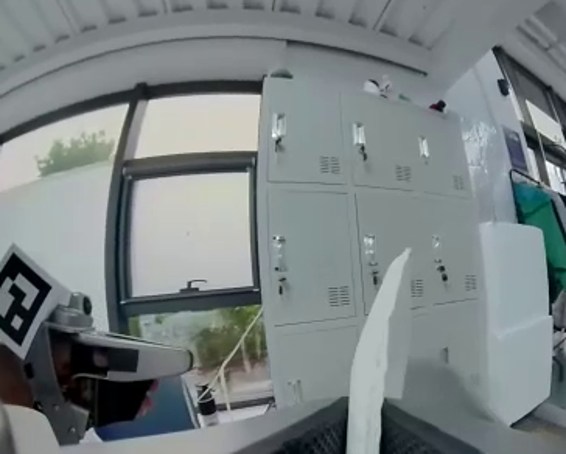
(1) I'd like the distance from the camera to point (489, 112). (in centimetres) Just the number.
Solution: 163.8
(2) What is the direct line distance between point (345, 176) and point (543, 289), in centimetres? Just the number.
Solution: 117.9
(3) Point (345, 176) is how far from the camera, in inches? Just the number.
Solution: 32.6
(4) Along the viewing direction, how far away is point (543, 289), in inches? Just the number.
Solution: 27.2
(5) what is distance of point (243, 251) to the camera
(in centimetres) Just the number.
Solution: 150.4
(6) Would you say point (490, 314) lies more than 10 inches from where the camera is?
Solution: Yes
